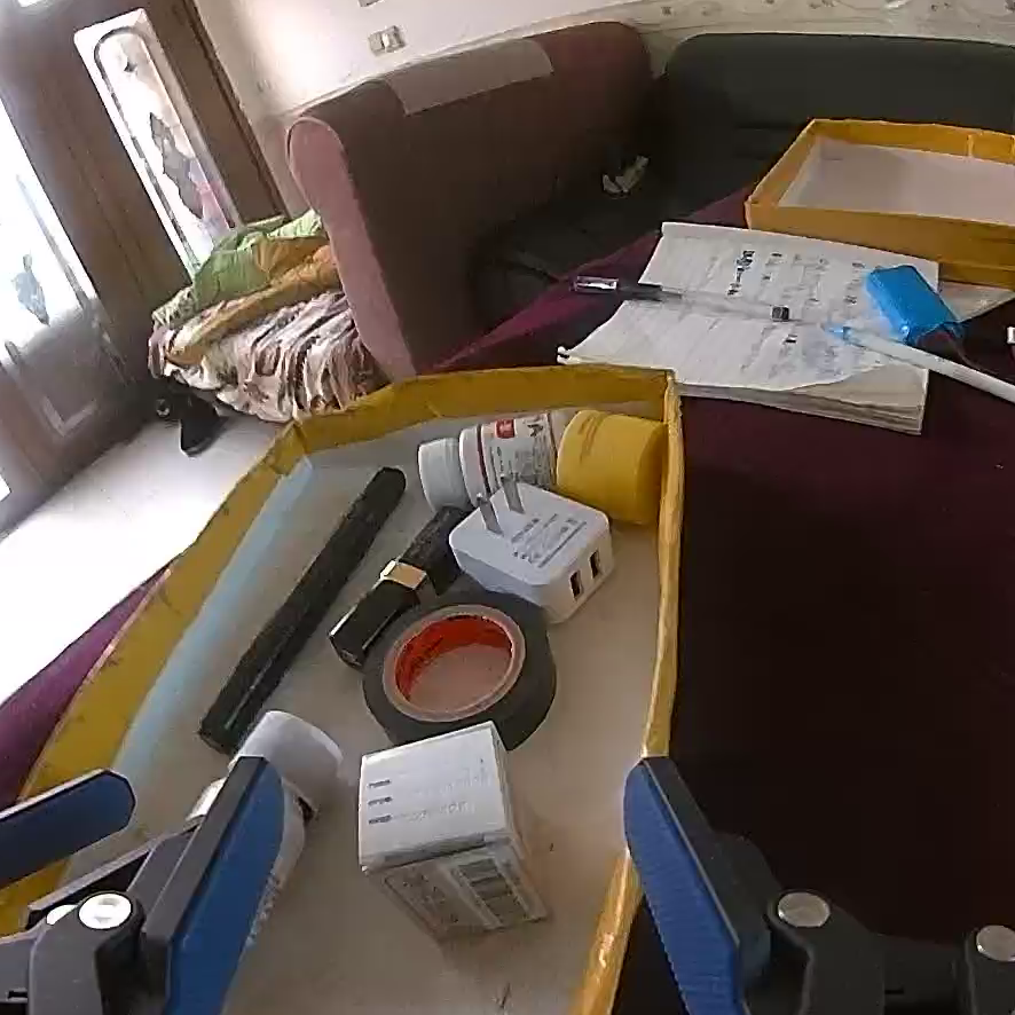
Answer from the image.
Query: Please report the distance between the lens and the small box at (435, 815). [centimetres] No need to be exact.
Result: around 15 cm
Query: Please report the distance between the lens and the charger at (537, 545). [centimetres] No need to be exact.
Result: around 24 cm
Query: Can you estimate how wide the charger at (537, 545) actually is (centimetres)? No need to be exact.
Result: around 5 cm
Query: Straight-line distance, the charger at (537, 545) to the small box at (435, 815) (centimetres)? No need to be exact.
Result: around 11 cm
